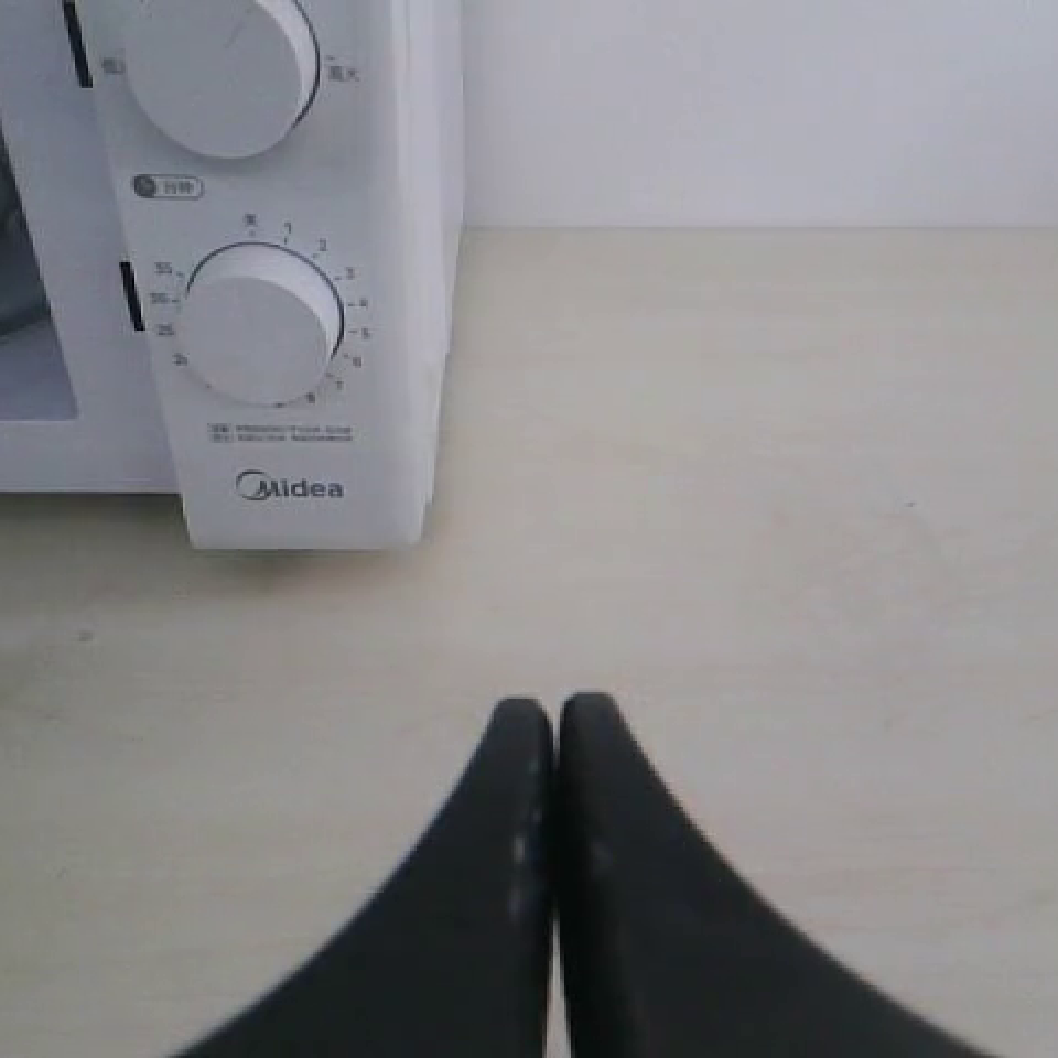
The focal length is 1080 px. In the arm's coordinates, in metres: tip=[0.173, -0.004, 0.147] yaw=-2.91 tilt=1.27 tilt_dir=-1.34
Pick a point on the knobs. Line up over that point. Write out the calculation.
Knobs: at (263, 325)
Spot straight below the gripper: below the picture
Offset right in the picture ≈ -0.082 m
Offset up in the picture ≈ 0.203 m
Picture right, in the arm's axes = (cos(yaw), sin(yaw)) = (cos(-2.91), sin(-2.91)) = (-0.973, -0.230)
Picture up, in the arm's axes = (-sin(yaw), cos(yaw)) = (0.230, -0.973)
Move = offset right · picture right + offset up · picture up = -0.082 · (-0.973, -0.230) + 0.203 · (0.230, -0.973) = (0.126, -0.179) m
Goal = tip + move = (0.173, -0.004) + (0.126, -0.179) = (0.299, -0.183) m
Length of the move = √(0.126² + (-0.179)²) = 0.219 m
Lined up before the move (within 0.02 m)? 0.219 ≥ 0.02, so no
